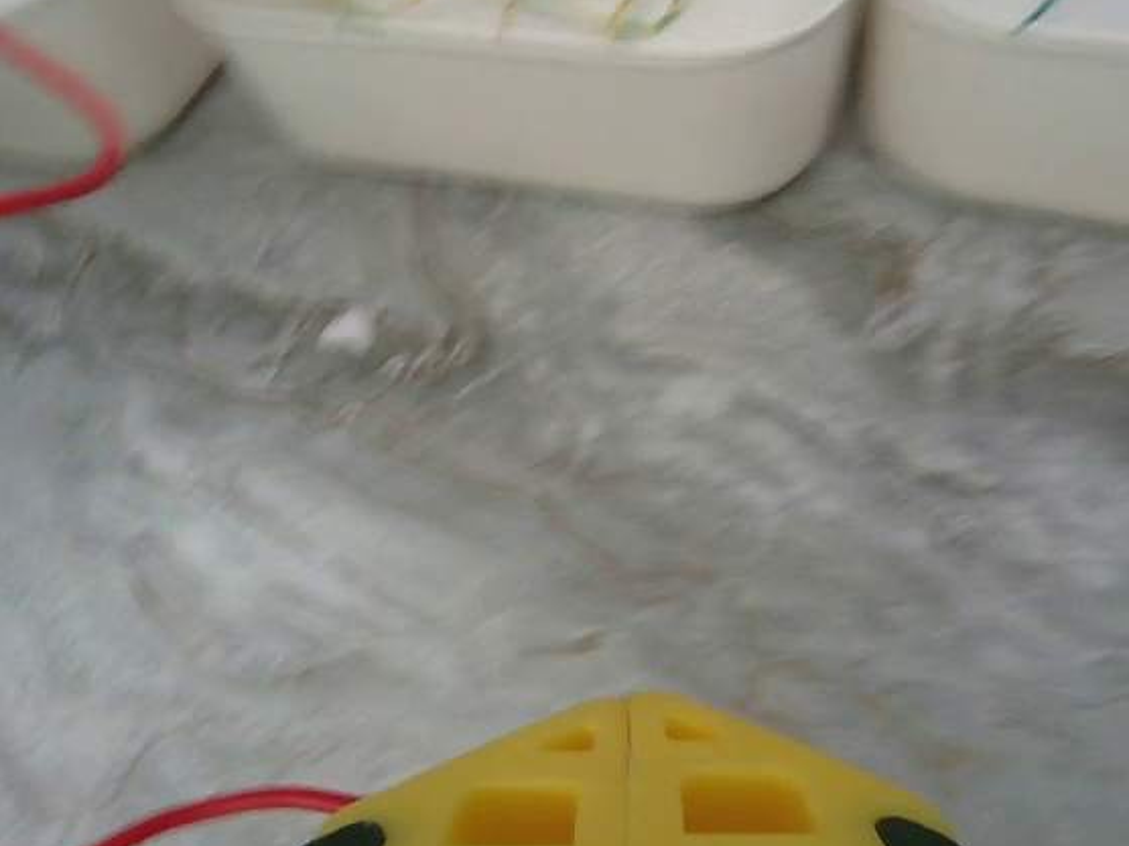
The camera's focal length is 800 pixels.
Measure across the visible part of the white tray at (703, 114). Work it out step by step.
Actual size ≈ 22.0 cm
Opposite edges: (244, 77), (841, 77)
Size in the image = 841 - 244 = 597 px
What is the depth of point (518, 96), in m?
0.265
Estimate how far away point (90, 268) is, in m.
0.330
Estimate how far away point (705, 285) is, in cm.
28.6
